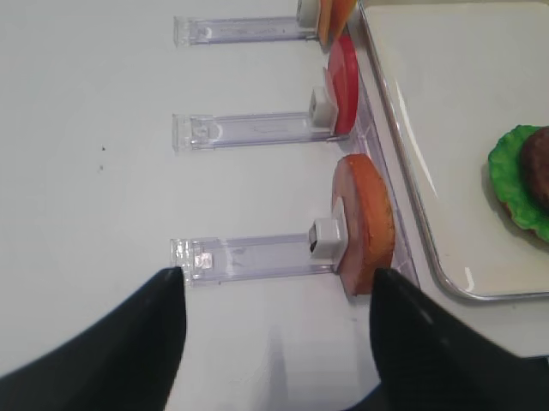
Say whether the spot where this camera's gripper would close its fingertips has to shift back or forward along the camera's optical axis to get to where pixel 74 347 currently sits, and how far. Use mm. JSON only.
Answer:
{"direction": "back", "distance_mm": 44}

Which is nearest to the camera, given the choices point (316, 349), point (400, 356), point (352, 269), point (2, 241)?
point (400, 356)

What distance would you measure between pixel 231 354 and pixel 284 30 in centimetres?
33.8

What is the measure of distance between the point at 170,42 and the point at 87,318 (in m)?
0.288

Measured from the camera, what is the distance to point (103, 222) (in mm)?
341

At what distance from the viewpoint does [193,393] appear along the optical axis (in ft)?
0.925

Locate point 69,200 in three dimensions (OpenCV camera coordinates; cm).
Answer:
(-17.1, 1.2, 35.0)

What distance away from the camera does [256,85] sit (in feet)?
1.386

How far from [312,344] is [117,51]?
344 mm

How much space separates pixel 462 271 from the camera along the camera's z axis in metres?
0.333

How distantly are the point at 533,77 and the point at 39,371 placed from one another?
1.633 ft

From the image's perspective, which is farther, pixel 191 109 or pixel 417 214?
pixel 191 109

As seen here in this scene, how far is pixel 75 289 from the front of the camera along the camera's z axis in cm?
31.3

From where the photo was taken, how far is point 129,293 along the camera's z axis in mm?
313

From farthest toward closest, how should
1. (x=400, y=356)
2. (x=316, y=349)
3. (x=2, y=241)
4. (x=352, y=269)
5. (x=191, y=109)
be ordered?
1. (x=191, y=109)
2. (x=2, y=241)
3. (x=316, y=349)
4. (x=352, y=269)
5. (x=400, y=356)

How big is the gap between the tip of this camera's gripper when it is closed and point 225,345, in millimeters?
199

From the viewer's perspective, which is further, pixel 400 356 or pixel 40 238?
pixel 40 238

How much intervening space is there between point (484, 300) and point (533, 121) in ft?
0.653

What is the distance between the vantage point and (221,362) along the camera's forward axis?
293mm

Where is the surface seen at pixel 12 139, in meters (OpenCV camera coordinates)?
(-0.235, -0.042, 0.378)

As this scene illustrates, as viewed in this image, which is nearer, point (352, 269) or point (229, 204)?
point (352, 269)

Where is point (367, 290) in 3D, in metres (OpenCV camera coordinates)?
(0.059, 0.067, 0.272)

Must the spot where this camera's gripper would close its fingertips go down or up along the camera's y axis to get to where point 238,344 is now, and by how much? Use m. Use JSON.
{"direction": "down", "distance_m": 0.084}

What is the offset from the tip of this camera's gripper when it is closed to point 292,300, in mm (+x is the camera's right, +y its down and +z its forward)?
(11, 58, 194)

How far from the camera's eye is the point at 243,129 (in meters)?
0.393

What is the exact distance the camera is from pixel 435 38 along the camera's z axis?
1.522 ft

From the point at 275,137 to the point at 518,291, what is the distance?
0.234 metres
